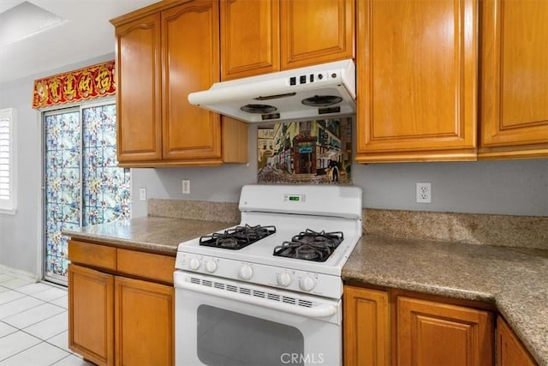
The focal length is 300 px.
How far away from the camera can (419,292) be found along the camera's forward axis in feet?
3.42

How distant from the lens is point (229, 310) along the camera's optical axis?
134cm

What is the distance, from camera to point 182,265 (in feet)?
4.74

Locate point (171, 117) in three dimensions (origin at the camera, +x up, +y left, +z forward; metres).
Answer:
(0.43, 0.68, 1.98)

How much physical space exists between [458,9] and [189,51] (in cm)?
146

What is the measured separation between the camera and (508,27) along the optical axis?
116 centimetres

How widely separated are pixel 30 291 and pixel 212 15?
3.48 meters

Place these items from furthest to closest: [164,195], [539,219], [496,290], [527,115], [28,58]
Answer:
[28,58] > [164,195] > [539,219] > [527,115] > [496,290]

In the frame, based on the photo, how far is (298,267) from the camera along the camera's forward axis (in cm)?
117

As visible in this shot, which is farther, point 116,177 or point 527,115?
point 116,177

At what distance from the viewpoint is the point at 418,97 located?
52.6 inches

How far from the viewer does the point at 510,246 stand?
1.43 m

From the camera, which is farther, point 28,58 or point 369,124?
point 28,58

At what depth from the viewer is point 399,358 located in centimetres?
108

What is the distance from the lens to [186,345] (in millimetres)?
1450

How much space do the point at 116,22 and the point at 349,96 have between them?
1.82 m

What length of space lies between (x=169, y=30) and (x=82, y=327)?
1.98 m

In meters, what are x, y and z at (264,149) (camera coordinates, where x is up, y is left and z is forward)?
(0.23, 0.07, 2.04)

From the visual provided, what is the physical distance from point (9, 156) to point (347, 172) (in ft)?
14.1

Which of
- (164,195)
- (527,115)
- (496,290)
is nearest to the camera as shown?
(496,290)

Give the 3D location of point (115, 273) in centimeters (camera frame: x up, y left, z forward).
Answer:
(-52, 92, 174)

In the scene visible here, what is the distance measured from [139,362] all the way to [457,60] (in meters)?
2.17

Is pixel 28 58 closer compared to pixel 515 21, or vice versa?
pixel 515 21
